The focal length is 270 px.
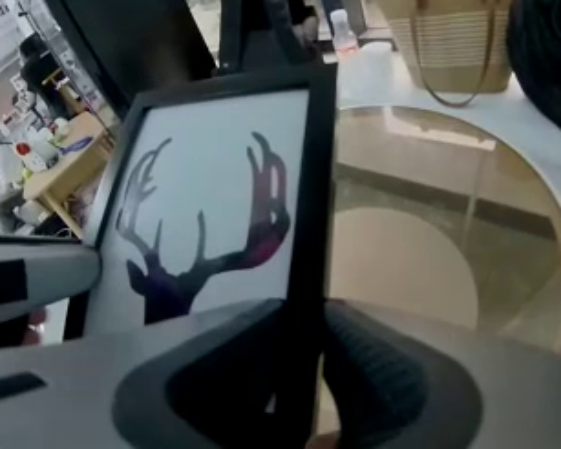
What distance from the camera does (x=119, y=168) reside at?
0.161m

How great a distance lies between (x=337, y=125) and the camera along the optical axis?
12.5cm

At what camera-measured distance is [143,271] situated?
5.88 inches

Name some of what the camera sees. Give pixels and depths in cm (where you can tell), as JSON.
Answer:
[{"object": "table", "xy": [470, 229]}, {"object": "tan tote", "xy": [452, 30], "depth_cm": 39.0}]

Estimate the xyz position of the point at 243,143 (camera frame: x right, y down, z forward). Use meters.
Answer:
(-0.020, -0.042, 0.139)

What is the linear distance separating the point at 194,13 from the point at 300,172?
180.5 centimetres

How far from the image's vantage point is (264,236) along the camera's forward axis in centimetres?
13.0

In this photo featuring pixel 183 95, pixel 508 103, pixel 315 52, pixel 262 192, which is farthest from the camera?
pixel 315 52

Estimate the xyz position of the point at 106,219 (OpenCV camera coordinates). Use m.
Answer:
(-0.107, 0.001, 0.161)

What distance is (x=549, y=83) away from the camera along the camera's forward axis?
0.293 m

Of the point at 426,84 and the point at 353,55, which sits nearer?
the point at 426,84

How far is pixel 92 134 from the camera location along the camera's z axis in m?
1.048

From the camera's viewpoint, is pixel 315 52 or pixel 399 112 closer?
pixel 399 112

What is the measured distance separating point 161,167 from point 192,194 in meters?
0.029

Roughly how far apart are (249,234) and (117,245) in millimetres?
85

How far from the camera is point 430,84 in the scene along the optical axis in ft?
1.683

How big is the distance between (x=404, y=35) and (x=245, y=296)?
0.615 meters

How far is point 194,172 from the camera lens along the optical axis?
0.481 ft
